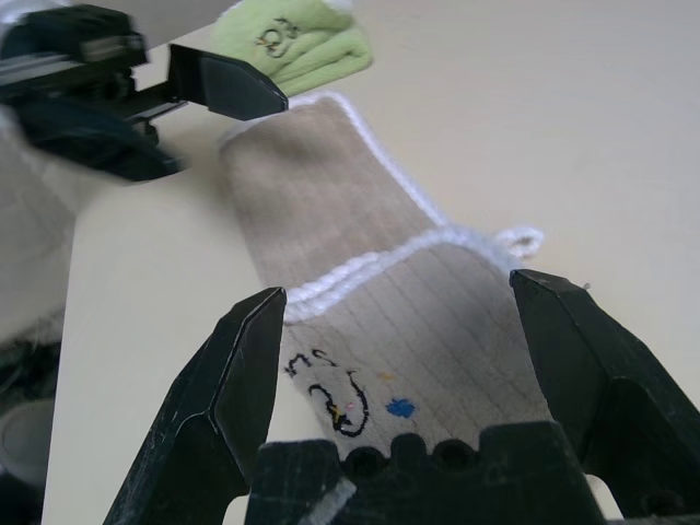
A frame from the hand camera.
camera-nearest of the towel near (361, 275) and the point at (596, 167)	The towel near (361, 275)
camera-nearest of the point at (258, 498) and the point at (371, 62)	The point at (258, 498)
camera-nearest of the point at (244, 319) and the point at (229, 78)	The point at (244, 319)
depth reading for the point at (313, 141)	0.324 metres
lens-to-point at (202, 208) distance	0.294 metres
